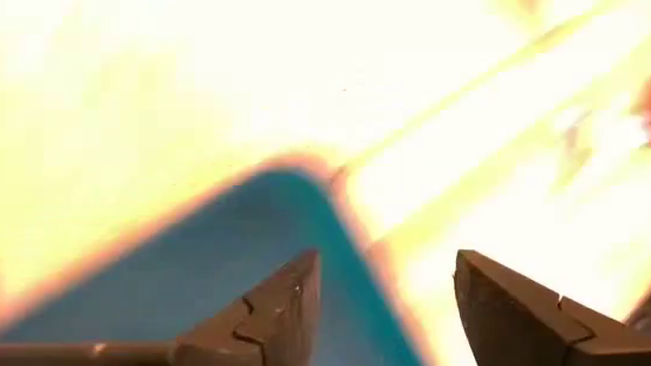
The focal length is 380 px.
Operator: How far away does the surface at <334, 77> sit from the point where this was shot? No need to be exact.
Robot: Estimated at 20 cm.
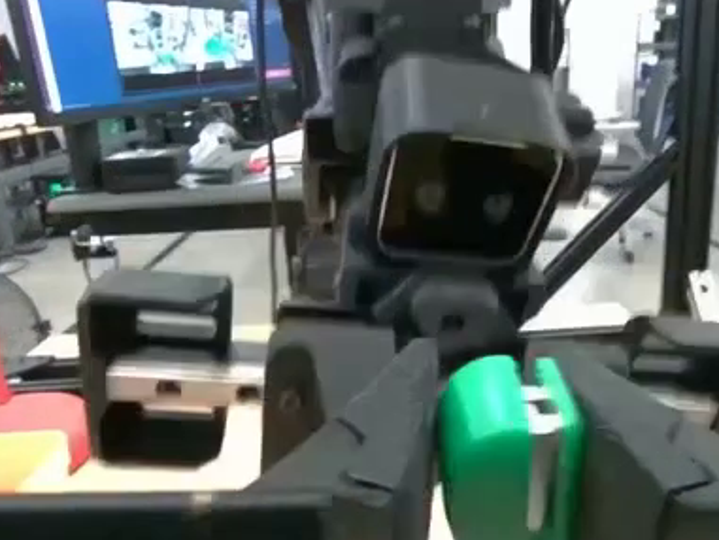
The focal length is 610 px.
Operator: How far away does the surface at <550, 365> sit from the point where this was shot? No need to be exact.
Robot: Estimated at 9 cm.
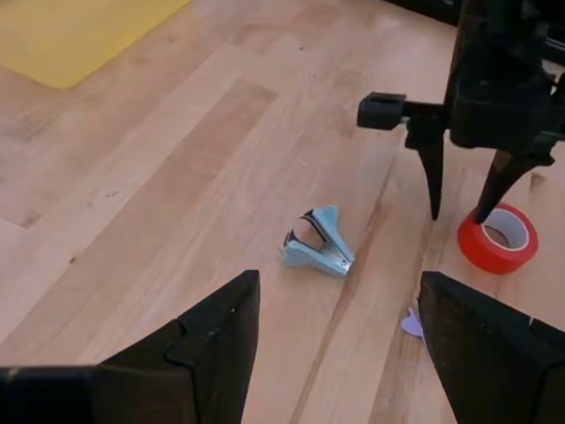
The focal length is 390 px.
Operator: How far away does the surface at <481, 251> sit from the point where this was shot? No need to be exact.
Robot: Estimated at 31 cm.
